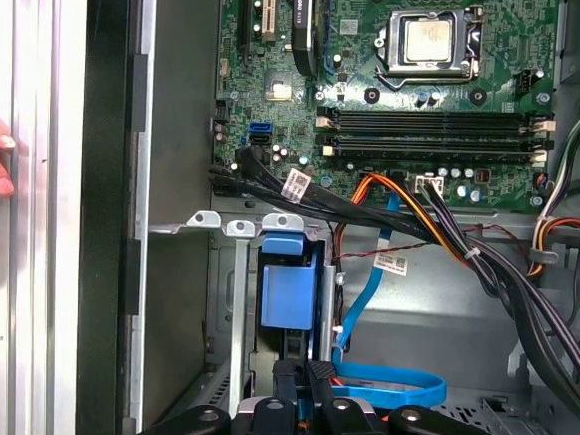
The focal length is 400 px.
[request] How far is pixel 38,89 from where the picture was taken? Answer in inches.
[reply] 14
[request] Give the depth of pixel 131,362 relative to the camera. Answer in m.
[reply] 0.16
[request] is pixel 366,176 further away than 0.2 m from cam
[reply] Yes.
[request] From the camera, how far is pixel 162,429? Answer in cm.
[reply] 10
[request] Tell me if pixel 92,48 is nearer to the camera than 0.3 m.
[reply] Yes.
